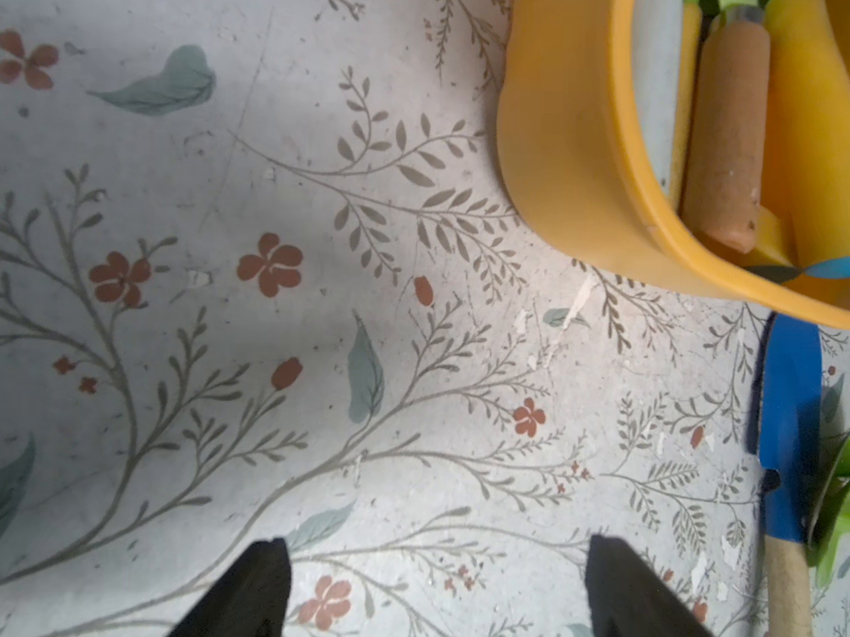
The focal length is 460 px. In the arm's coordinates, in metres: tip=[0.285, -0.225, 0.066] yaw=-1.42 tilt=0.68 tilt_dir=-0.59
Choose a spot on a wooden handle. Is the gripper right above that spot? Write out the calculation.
Wooden handle: at (725, 157)
Where the gripper would land: (351, 482)
Gap right in the image ≈ 0.115 m
Gap up in the image ≈ 0.097 m
Image right, in the arm's axes = (cos(yaw), sin(yaw)) = (cos(-1.42), sin(-1.42)) = (0.150, -0.989)
Image up, in the arm's axes = (-sin(yaw), cos(yaw)) = (0.989, 0.150)
Move = gap right × image right + gap up × image up = 0.115 × (0.150, -0.989) + 0.097 × (0.989, 0.150) = (0.113, -0.099) m
Target = tip + move = (0.285, -0.225) + (0.113, -0.099) = (0.398, -0.324) m
Distance to move = √(0.113² + (-0.099)²) = 0.150 m
Lined up (within 0.02 m)? 0.150 ≥ 0.02, so no
